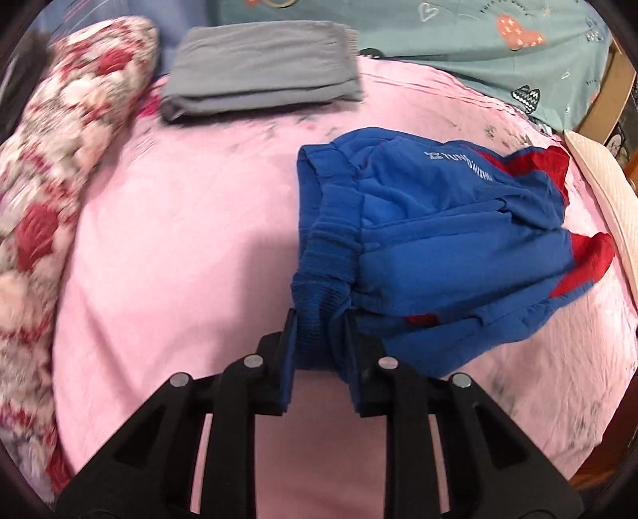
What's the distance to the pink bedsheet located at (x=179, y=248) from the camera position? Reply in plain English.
Along the camera's viewing axis, the pink bedsheet located at (x=179, y=248) is 18.8 cm out.
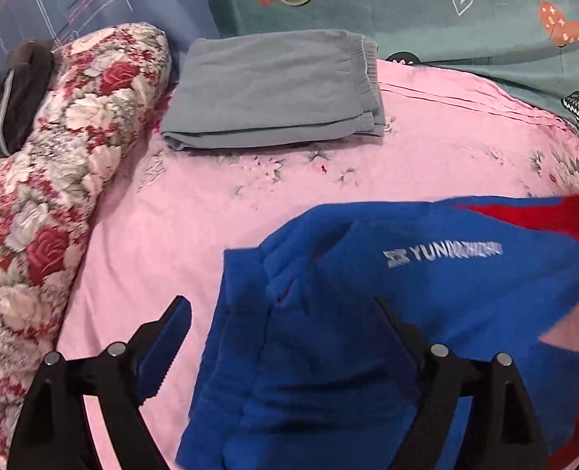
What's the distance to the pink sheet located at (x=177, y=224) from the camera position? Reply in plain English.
Along the camera's viewing axis, the pink sheet located at (x=177, y=224) is 26.0 cm out.
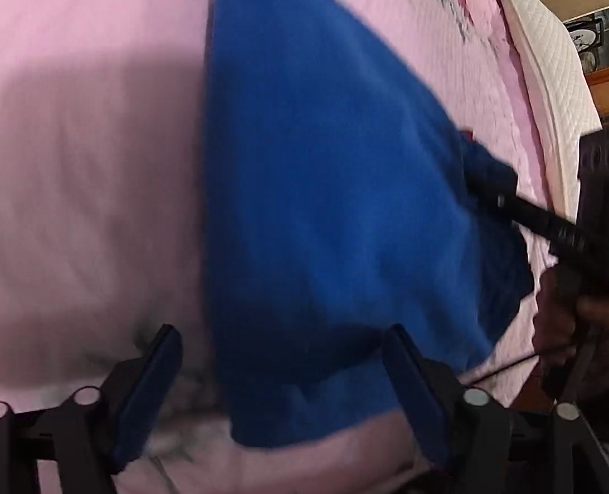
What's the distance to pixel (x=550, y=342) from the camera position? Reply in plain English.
Along the camera's viewing axis, pixel (x=550, y=342) is 21.9 cm out.
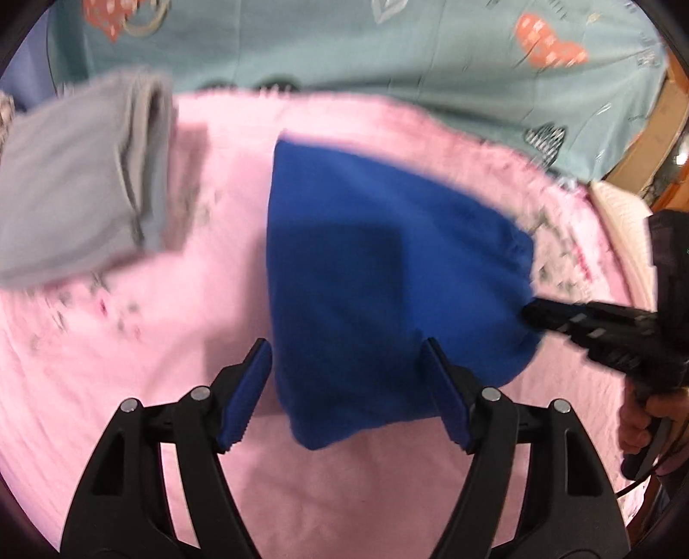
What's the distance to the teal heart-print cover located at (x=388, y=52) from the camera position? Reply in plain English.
Along the camera's viewing axis, the teal heart-print cover located at (x=388, y=52) is 23.4 cm out.
